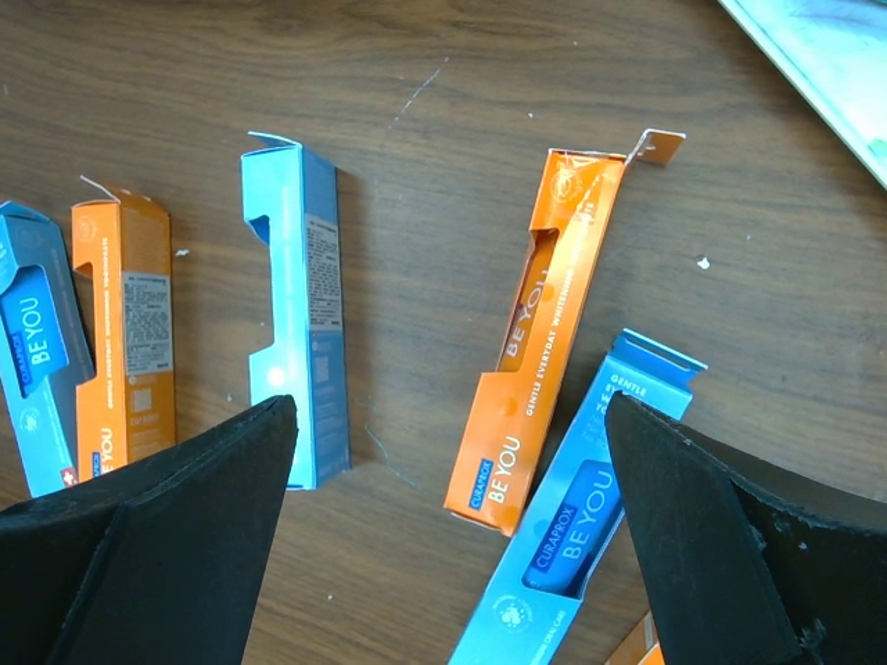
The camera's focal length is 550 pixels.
In the image, should the light blue carton at (291, 208) move up or down to reach the orange carton at (516, 398)?

down

Tell me: which way should the gripper move sideways to line up with the orange carton at (516, 398), left or right?

right

If the light blue carton at (291, 208) moves right, does it get farther from the gripper?

no

